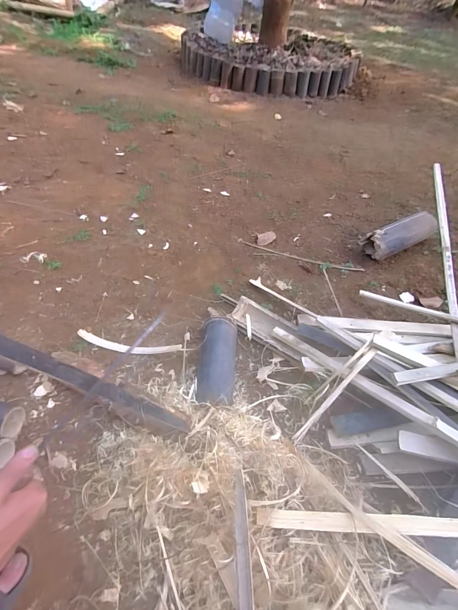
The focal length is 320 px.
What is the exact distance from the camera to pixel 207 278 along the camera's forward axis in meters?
1.022

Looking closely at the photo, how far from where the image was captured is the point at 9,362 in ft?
2.309

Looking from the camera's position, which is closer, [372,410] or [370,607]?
[370,607]

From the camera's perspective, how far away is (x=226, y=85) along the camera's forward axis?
227.3 cm

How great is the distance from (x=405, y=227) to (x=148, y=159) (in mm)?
1146

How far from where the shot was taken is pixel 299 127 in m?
1.951

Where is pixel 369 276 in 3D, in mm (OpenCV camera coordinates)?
(497, -101, 1120)

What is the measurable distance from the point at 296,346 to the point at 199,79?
94.35 inches

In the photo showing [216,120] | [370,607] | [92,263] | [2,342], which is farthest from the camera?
[216,120]

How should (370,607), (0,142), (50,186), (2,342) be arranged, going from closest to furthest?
(2,342)
(370,607)
(50,186)
(0,142)

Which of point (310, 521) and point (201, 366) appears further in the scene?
point (201, 366)

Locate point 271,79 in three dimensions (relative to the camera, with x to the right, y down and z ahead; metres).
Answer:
(0.298, -1.585, 2.229)

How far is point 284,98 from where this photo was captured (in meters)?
2.245

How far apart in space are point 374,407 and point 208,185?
1.120 metres

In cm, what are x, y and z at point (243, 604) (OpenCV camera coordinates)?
(2.2, 44.9, 47.5)

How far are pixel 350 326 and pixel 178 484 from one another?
630mm

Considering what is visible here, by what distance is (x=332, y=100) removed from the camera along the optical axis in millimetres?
2295

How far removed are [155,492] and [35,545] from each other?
0.202m

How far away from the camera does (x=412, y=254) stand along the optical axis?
47.91 inches

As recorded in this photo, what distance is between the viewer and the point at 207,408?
67.1 cm

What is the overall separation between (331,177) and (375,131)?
80.0 centimetres

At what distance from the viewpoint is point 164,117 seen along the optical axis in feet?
5.685

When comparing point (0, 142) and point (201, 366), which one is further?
point (0, 142)
